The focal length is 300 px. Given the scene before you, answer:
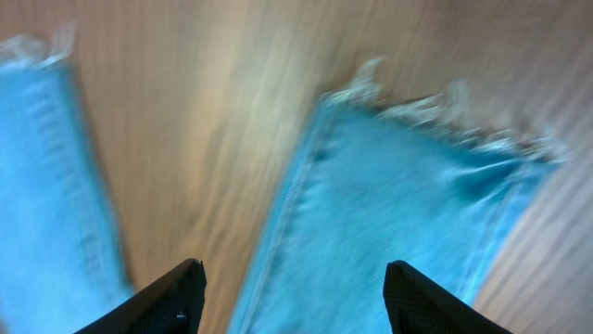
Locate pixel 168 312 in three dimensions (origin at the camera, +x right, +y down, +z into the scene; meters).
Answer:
(-0.030, 0.034, 0.070)

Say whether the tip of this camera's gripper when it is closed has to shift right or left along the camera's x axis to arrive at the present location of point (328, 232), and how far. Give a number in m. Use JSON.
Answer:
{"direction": "right", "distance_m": 0.023}

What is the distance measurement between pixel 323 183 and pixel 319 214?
23 mm

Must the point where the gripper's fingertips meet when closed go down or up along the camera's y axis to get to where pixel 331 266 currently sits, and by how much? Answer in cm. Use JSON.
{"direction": "down", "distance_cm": 3.7}

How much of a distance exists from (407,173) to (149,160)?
167mm

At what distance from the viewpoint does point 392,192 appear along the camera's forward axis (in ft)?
0.597

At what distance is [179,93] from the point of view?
0.592 ft

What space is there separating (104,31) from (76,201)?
13.5 cm

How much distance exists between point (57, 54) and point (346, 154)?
18.8 cm

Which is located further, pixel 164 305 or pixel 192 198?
pixel 192 198

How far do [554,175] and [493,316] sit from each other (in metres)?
0.109

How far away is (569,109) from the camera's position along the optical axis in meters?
0.148

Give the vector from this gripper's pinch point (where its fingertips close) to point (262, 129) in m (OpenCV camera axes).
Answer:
(-0.018, -0.057, 0.086)

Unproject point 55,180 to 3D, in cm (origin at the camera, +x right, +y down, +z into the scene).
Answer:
(-18.2, 1.1, 22.7)

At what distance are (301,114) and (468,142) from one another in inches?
3.64

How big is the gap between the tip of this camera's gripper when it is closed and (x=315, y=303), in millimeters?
154

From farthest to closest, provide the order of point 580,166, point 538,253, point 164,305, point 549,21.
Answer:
1. point 538,253
2. point 580,166
3. point 549,21
4. point 164,305

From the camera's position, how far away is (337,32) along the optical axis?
152 millimetres

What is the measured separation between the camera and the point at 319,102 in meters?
0.168

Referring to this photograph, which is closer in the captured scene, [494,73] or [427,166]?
[494,73]

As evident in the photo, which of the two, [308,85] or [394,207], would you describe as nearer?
[308,85]

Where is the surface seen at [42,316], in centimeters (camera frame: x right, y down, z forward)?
(-26.0, 15.6, 30.8)

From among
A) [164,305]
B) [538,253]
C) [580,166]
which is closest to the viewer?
[164,305]

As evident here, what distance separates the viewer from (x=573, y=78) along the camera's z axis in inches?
5.60

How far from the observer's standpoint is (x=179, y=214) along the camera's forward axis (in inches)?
8.60

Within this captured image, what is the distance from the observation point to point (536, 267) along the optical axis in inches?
7.29

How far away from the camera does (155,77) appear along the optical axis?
179 millimetres
